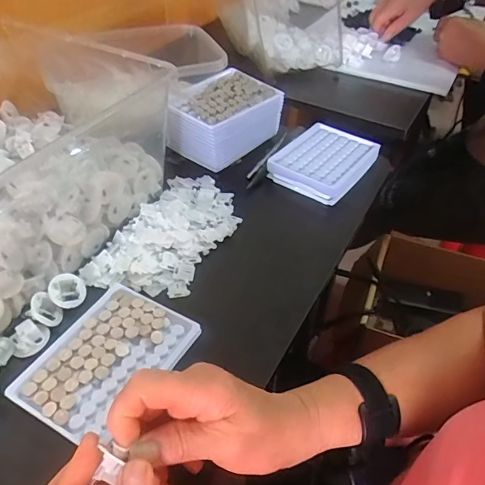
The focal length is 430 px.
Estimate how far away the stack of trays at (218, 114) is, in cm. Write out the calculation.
Endpoints: (167, 121), (279, 121)
Real span ≈ 15.0 cm
Apparent span = 279 − 167 = 112 px
Distance from the camera = focal length × real span ÷ apparent span = 430 × 15.0 ÷ 112 = 57.6 cm
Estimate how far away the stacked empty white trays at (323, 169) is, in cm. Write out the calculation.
Endpoints: (267, 176), (380, 145)
Real span ≈ 15.4 cm
Apparent span = √((380 − 267)² + (176 − 145)²) = 117 px
Distance from the camera = focal length × real span ÷ apparent span = 430 × 15.4 ÷ 117 = 56.6 cm
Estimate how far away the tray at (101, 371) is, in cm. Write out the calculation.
Endpoints: (157, 302), (46, 425)
Real span ≈ 13.9 cm
Apparent span = √((157 − 46)² + (425 − 302)²) = 166 px
Distance from the camera = focal length × real span ÷ apparent span = 430 × 13.9 ÷ 166 = 36.0 cm
